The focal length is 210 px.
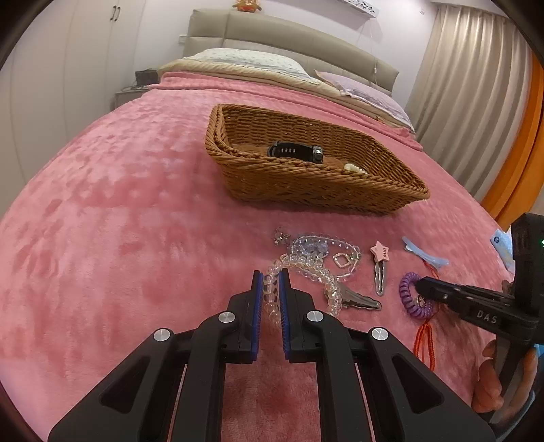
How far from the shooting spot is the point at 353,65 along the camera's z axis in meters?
1.314

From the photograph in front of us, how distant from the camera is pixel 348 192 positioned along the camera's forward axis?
212mm

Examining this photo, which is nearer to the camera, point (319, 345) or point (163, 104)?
point (319, 345)

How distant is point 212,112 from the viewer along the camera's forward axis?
0.224 m

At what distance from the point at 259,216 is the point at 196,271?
0.083 metres

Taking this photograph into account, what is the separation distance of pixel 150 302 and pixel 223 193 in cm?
12.9

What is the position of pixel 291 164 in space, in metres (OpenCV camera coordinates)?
(0.016, -0.049, 0.163)

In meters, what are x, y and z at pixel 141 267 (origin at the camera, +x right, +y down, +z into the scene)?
(-0.091, 0.030, 0.124)

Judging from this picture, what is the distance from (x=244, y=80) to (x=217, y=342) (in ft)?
3.695

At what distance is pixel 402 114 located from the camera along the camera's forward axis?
1167 millimetres

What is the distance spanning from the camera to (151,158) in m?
0.225

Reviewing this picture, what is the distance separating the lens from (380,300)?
6.14 inches

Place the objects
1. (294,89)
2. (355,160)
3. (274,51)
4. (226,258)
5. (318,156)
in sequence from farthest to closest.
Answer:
1. (274,51)
2. (294,89)
3. (355,160)
4. (318,156)
5. (226,258)

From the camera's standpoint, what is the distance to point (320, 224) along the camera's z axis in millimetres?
209

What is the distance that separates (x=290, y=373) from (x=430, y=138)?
7.839 ft

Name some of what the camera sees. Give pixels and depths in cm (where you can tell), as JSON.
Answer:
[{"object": "rough woven wicker basket", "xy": [306, 184], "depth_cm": 19.0}, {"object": "clear bead bracelet", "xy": [306, 272]}]

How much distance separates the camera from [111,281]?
0.109 m

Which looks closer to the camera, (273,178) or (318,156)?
(273,178)
